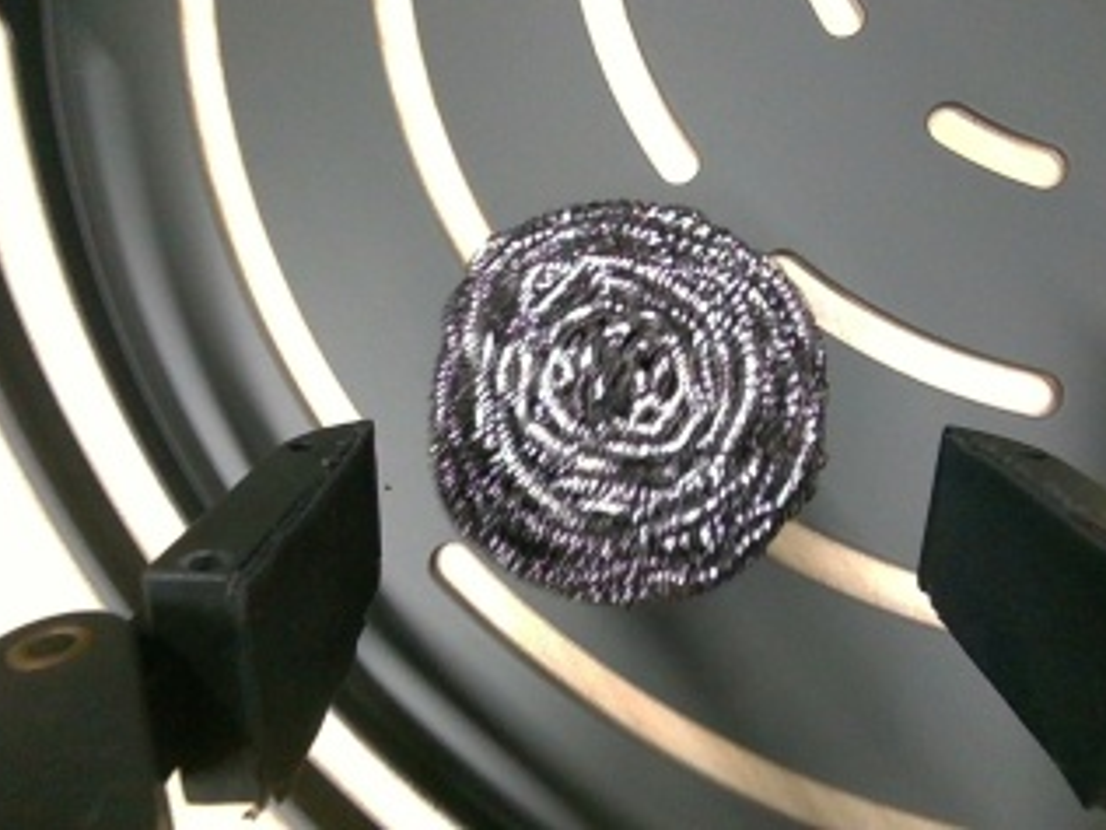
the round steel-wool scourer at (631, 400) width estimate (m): 0.054
